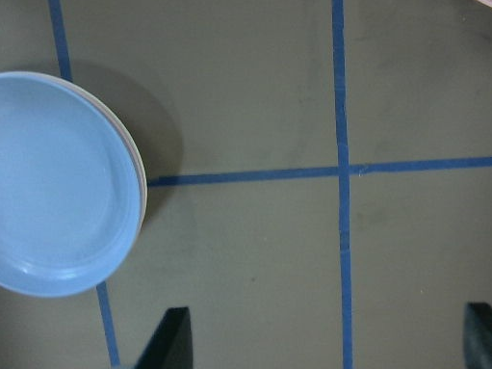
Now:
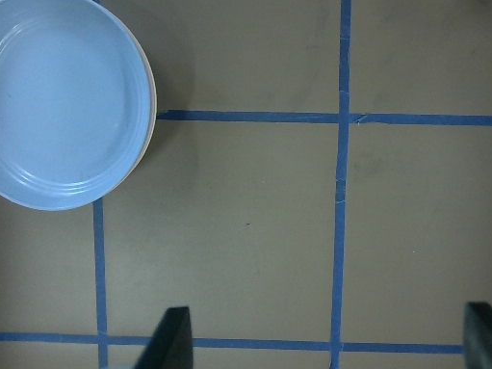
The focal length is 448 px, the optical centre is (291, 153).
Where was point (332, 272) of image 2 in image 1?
[342, 317]
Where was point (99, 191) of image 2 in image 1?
[100, 272]
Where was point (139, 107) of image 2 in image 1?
[128, 185]
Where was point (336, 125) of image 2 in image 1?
[336, 178]
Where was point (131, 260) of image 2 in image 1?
[141, 322]
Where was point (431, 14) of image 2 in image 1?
[432, 56]
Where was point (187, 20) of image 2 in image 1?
[168, 83]
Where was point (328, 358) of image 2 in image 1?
out of view
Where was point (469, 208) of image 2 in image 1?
[476, 248]
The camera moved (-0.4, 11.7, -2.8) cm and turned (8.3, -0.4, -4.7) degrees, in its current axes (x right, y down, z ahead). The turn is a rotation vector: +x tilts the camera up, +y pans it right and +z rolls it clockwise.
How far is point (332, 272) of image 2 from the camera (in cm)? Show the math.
Same point in image 1: (342, 317)
Lens distortion: small
Without the rotation = (342, 317) rotated by (-8.3, 0.4, 4.7) degrees = (331, 400)
Disparity in y = 400 - 272 = 128 px
Pixels from centre = 400 - 153 = 247 px
Depth = (focal length * move down - pixels from centre * move ahead) / disparity = (448 * 11.7 - 247 * (-2.8)) / 128 = (5241.6 - (-691.6)) / 128 = 5933.2 / 128 = 46.4 cm
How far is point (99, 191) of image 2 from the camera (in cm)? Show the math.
Same point in image 1: (100, 272)
Lens distortion: small
Without the rotation = (100, 272) rotated by (-8.3, 0.4, 4.7) degrees = (82, 327)
Disparity in y = 327 - 191 = 136 px
Pixels from centre = 327 - 153 = 174 px
Depth = (focal length * move down - pixels from centre * move ahead) / disparity = (448 * 11.7 - 174 * (-2.8)) / 136 = (5241.6 - (-487.2)) / 136 = 5728.8 / 136 = 42.1 cm
